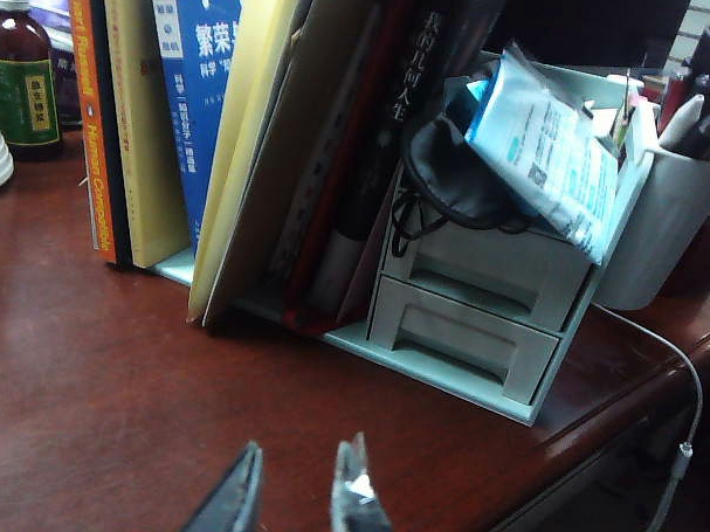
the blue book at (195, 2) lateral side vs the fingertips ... left
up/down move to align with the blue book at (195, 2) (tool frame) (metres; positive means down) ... -0.038
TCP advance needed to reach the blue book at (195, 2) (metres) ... 0.306
